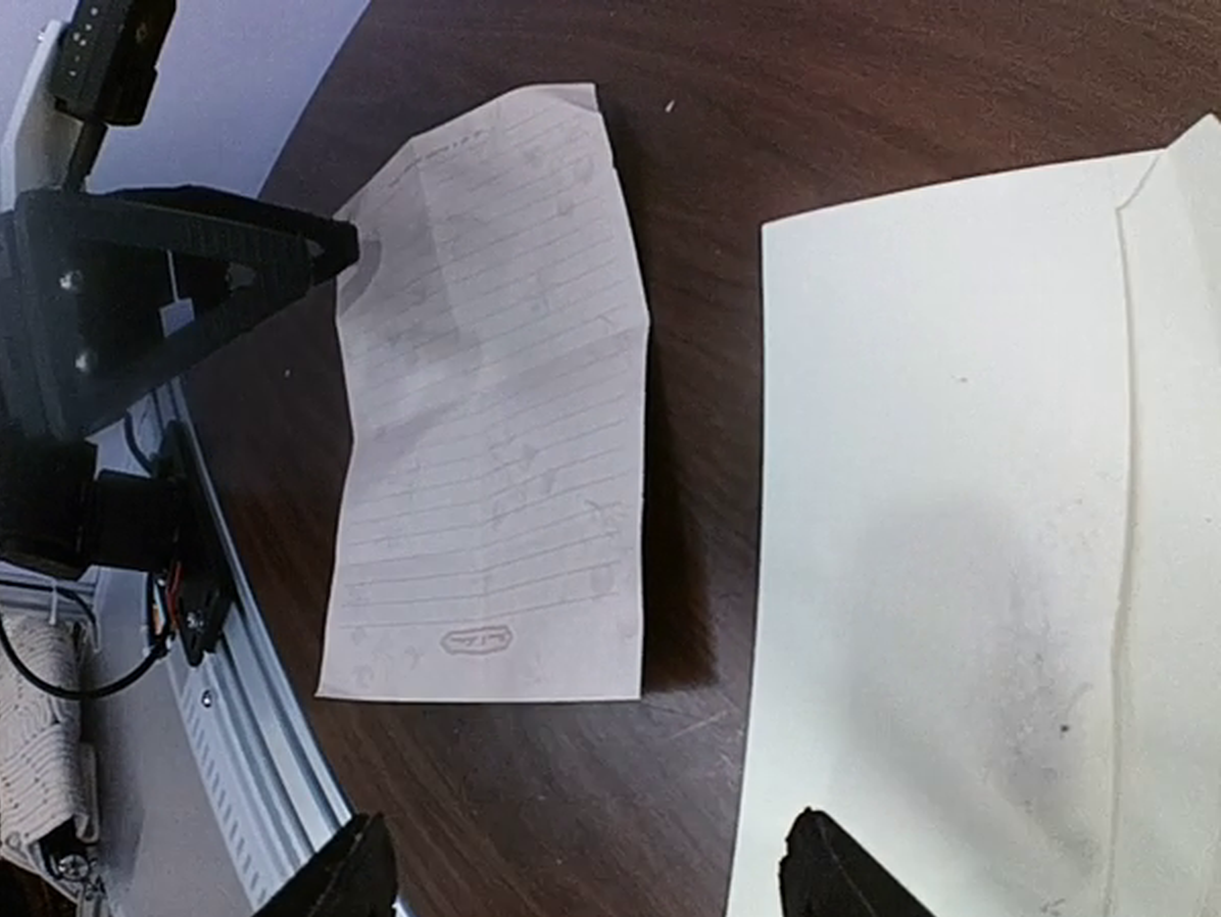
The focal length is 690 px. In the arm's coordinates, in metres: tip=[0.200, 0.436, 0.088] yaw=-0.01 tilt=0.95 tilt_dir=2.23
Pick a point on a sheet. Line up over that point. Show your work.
Sheet: pixel (493, 317)
Where the gripper would land: (793, 784)
Offset right in the image ≈ -0.092 m
Offset up in the image ≈ 0.149 m
Image right, in the arm's axes = (cos(yaw), sin(yaw)) = (cos(-0.01), sin(-0.01)) = (1.000, -0.010)
Image up, in the arm's axes = (-sin(yaw), cos(yaw)) = (0.010, 1.000)
Move = offset right * image right + offset up * image up = -0.092 * (1.000, -0.010) + 0.149 * (0.010, 1.000) = (-0.091, 0.150) m
Goal = tip + move = (0.200, 0.436) + (-0.091, 0.150) = (0.109, 0.586) m
Distance to move = sqrt((-0.091)^2 + 0.150^2) = 0.175 m
Already lined up (within 0.02 m)? 0.175 >= 0.02, so no
